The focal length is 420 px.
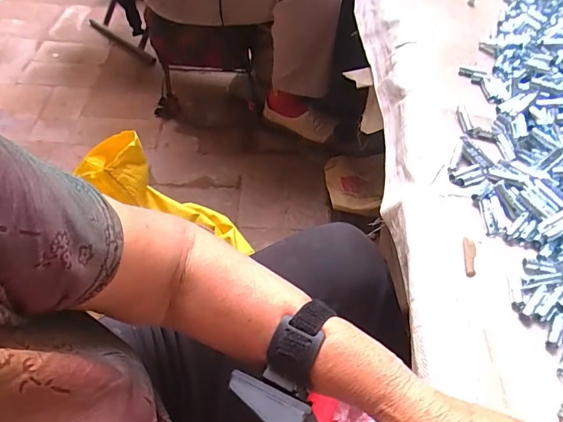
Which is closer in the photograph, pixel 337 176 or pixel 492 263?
pixel 492 263

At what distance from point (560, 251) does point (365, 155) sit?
678 mm

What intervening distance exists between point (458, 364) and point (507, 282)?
9.8 centimetres

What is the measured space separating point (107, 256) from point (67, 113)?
1.096 m

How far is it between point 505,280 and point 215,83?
110.2 centimetres

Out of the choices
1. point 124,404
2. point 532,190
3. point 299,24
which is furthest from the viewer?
point 299,24

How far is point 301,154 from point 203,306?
0.831 m

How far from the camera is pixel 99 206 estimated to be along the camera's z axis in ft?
0.890

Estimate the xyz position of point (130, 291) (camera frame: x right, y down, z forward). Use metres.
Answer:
(-0.108, 0.058, 0.303)

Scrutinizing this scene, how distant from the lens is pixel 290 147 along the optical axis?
3.707ft

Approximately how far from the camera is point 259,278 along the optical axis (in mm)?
335

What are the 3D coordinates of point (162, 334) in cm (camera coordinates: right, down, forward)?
(-11.9, 12.5, 42.5)

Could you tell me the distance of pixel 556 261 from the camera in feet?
1.366

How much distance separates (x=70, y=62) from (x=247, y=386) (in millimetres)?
1322

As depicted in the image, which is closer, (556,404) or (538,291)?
(556,404)

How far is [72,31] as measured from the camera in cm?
138.9

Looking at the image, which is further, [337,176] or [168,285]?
[337,176]

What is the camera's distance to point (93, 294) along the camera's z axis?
27.3 centimetres

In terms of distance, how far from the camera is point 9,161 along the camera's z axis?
8.66 inches

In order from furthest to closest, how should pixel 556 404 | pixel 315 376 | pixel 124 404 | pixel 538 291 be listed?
pixel 538 291
pixel 556 404
pixel 315 376
pixel 124 404

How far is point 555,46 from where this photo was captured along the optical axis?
57.2cm

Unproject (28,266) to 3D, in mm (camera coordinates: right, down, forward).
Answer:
(-137, 30, 228)

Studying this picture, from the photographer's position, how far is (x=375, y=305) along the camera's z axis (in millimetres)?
459
